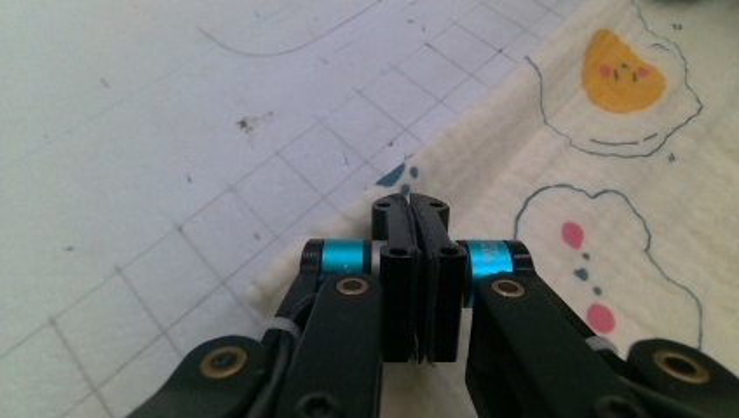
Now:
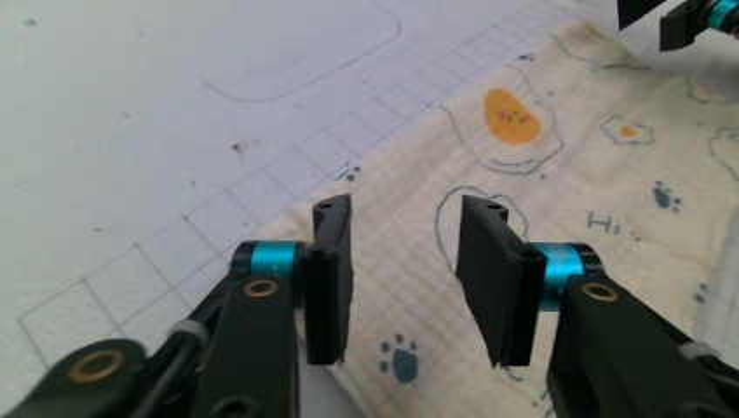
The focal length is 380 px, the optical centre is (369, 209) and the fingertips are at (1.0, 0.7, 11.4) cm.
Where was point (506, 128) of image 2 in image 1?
[611, 89]
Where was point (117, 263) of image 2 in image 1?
[94, 297]
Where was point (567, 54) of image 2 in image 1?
out of view
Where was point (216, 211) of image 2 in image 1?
[219, 218]
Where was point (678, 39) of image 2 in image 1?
out of view
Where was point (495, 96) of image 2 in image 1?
[598, 43]
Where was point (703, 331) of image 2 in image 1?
out of view
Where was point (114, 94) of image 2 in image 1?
[88, 55]
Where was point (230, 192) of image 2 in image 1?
[237, 190]
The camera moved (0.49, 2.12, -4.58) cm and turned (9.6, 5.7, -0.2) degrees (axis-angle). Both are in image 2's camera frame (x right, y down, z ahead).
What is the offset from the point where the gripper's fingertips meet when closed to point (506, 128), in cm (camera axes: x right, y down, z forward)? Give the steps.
Match in image 1: (611, 89)
Lens distortion: small
Without the rotation = (611, 89) rotated by (-9.6, -5.7, 0.2) degrees = (554, 161)
Parallax in x = 554 − 506 = 48 px
Pixels from centre = 554 − 369 = 185 px
Depth = (focal length × move right − pixels from centre × move ahead) ÷ parallax = (380 × 0.49 − 185 × (-4.58)) ÷ 48 = (186.2 − (-847.3)) ÷ 48 = 1033.5 ÷ 48 = 21.5 cm
Right of the camera = (x − centre x) × depth ÷ focal length = (506 − 369) × 21.5 ÷ 380 = 7.8 cm
Down from the camera = (y − centre y) × depth ÷ focal length = (128 − 209) × 21.5 ÷ 380 = -4.6 cm
From the fingertips = (right, down, depth) − fingertips = (7.8, -4.6, 21.5) − (1.0, 0.7, 11.4) = (6.8, -5.3, 10.1) cm
Between the fingers? no
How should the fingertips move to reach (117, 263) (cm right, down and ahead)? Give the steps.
Match in image 1: (94, 297)
Lens distortion: small
Without the rotation = (94, 297) rotated by (-9.6, -5.7, 0.2) degrees = (12, 377)
Parallax in y = 377 − 263 = 114 px
Pixels from centre = 377 − 209 = 168 px
Depth = (focal length × move down − pixels from centre × move ahead) ÷ parallax = (380 × 2.12 − 168 × (-4.58)) ÷ 114 = (805.6 − (-769.44)) ÷ 114 = 1575.04 ÷ 114 = 13.8 cm
Right of the camera = (x − centre x) × depth ÷ focal length = (117 − 369) × 13.8 ÷ 380 = -9.2 cm
Down from the camera = (y − centre y) × depth ÷ focal length = (263 − 209) × 13.8 ÷ 380 = 2.0 cm
From the fingertips = (right, down, depth) − fingertips = (-9.2, 2.0, 13.8) − (1.0, 0.7, 11.4) = (-10.2, 1.3, 2.4) cm
Between the fingers? no
